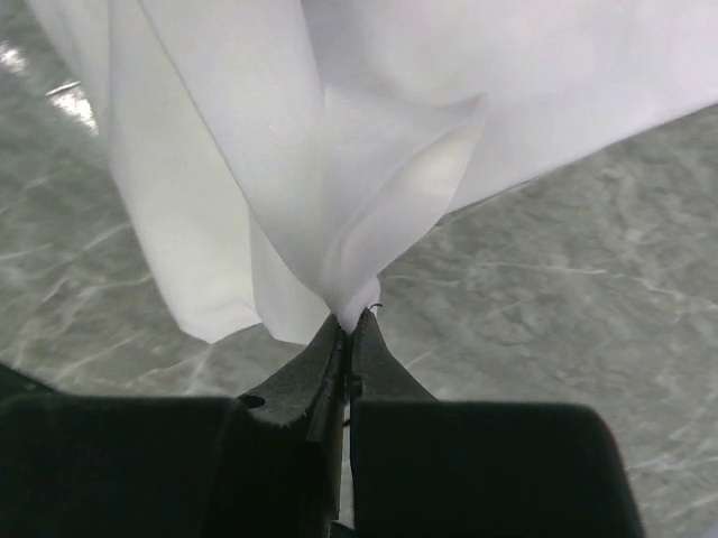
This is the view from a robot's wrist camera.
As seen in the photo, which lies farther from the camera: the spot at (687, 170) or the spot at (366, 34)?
I'd go with the spot at (687, 170).
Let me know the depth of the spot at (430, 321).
The camera is 11.0 inches from the spot at (430, 321).
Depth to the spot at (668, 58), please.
Its depth is about 9.7 inches.
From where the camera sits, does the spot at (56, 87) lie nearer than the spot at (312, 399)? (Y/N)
N
